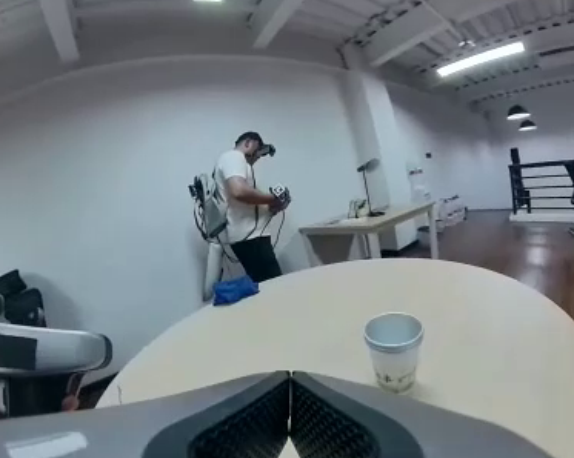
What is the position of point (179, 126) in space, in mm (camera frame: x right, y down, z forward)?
(-890, -867, 1808)

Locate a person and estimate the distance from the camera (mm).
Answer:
[237, 209], 1397 mm

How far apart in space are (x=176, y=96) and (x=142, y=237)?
122.0 centimetres

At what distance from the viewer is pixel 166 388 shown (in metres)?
0.351

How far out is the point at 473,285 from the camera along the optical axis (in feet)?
1.418

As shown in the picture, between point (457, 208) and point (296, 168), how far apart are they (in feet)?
10.764

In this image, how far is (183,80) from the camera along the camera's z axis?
182.8 centimetres

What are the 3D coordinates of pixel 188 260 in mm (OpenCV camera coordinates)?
(-796, 240, 1785)

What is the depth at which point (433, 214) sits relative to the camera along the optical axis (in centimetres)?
188.5

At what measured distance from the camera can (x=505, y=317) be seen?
291 millimetres

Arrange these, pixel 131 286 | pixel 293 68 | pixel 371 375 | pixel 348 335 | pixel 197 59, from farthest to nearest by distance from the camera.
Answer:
pixel 293 68 → pixel 197 59 → pixel 131 286 → pixel 348 335 → pixel 371 375

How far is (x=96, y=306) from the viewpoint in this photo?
4.685ft

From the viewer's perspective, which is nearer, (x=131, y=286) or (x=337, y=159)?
(x=131, y=286)

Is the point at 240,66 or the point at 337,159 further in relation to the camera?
the point at 337,159

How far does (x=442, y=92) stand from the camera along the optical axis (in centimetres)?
395.6

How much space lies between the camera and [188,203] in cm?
181.8

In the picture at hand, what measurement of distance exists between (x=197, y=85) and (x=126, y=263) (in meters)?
1.617

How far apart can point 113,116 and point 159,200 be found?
805 mm
